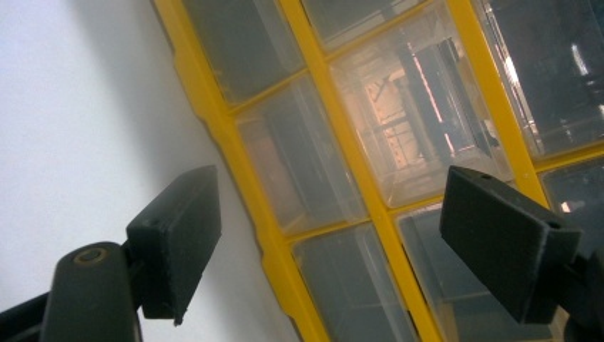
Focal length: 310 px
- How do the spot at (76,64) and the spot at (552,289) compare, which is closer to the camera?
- the spot at (552,289)
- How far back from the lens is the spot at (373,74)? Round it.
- 0.21 m
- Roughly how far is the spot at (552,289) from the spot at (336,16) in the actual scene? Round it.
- 0.20 m
